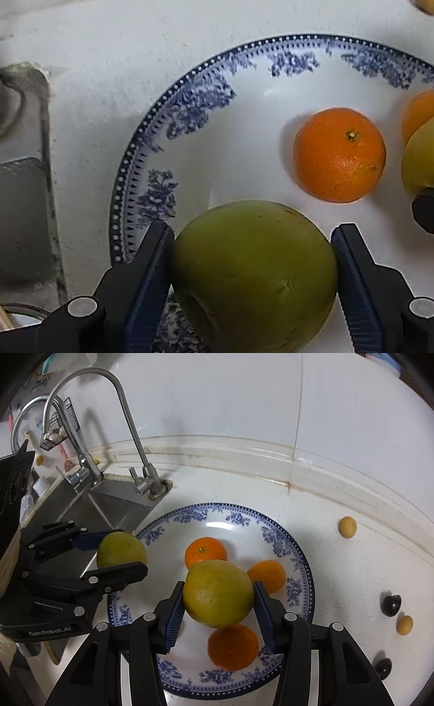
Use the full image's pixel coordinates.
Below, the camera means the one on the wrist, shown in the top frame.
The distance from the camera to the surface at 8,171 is 20 centimeters.
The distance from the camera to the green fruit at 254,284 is 9 centimeters.
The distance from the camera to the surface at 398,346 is 7 centimeters.
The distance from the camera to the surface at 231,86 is 20 centimeters.
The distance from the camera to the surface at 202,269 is 9 centimeters.
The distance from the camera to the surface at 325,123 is 16 centimeters.
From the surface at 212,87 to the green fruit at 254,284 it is 13 centimeters.
